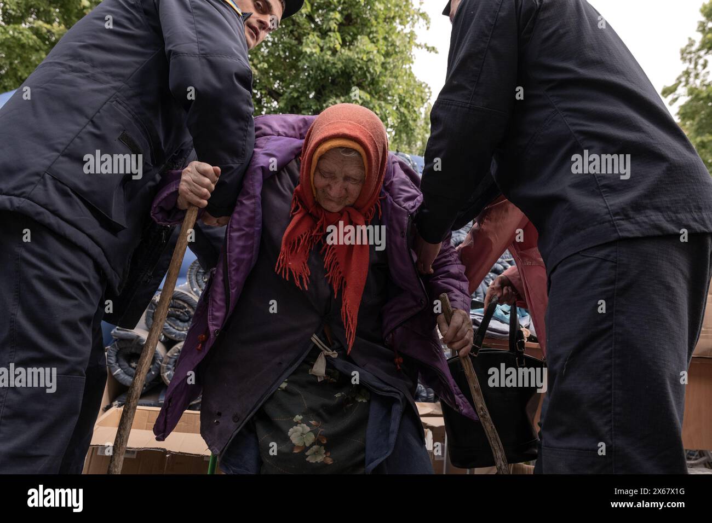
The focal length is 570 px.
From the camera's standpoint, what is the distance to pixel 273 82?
9.71 meters

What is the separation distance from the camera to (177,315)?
4098 mm

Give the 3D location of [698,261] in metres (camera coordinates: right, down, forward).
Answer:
(0.86, 0.00, 1.44)

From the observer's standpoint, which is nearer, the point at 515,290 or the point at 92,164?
the point at 92,164

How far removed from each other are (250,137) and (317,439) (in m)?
1.12

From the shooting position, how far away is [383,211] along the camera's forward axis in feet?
7.39

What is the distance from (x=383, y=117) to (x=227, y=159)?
25.3 ft

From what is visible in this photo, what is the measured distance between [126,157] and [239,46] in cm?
56

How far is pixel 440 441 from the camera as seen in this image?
3.42 m

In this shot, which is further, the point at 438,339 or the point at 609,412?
the point at 438,339

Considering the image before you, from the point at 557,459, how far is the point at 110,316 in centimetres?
168

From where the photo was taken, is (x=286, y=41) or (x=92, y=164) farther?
(x=286, y=41)

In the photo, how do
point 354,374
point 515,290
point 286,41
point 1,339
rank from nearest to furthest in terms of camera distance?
1. point 1,339
2. point 354,374
3. point 515,290
4. point 286,41

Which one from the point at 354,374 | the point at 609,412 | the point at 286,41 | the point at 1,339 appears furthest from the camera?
the point at 286,41

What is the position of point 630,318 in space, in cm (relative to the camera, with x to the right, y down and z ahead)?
(65, 13, 136)

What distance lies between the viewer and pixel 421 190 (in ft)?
6.47

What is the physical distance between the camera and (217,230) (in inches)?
99.0

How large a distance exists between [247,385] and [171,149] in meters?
0.94

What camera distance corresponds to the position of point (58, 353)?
168cm

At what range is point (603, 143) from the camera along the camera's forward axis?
1.49 metres

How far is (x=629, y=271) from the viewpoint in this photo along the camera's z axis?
1373 millimetres

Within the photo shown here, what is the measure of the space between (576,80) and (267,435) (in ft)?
4.99

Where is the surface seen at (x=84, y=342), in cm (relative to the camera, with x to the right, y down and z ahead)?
(-85, 25, 178)
